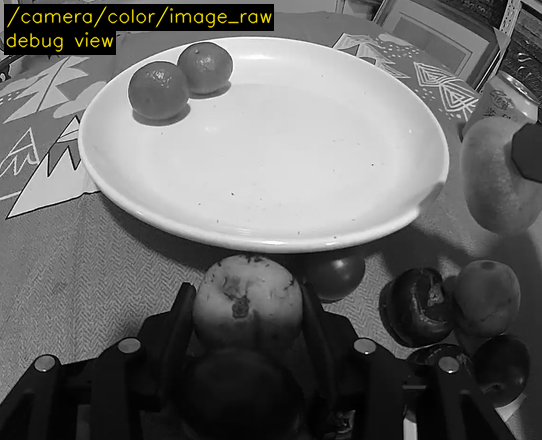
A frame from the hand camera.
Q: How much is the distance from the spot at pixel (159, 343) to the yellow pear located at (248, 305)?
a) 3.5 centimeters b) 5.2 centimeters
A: a) 3.5 centimeters
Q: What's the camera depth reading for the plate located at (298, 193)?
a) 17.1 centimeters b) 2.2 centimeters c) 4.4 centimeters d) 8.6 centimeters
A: a) 17.1 centimeters
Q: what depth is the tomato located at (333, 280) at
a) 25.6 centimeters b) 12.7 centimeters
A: b) 12.7 centimeters
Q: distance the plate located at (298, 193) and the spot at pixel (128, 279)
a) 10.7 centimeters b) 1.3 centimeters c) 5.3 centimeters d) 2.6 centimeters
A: a) 10.7 centimeters
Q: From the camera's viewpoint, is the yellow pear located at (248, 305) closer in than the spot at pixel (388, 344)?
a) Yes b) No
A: a) Yes
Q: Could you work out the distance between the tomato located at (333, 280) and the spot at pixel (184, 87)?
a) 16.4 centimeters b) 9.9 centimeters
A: a) 16.4 centimeters
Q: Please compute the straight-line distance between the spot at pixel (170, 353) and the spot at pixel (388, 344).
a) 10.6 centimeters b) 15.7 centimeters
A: a) 10.6 centimeters
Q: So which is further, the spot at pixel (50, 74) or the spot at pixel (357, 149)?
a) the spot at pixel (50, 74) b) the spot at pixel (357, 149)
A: a) the spot at pixel (50, 74)
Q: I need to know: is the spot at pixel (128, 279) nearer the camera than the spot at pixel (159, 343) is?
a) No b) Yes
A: a) No
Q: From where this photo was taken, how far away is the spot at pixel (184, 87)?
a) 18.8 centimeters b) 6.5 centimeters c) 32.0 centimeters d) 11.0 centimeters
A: a) 18.8 centimeters
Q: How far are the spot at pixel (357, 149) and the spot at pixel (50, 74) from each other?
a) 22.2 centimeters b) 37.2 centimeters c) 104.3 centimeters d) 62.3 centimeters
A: b) 37.2 centimeters
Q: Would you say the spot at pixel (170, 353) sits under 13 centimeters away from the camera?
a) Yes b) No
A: a) Yes
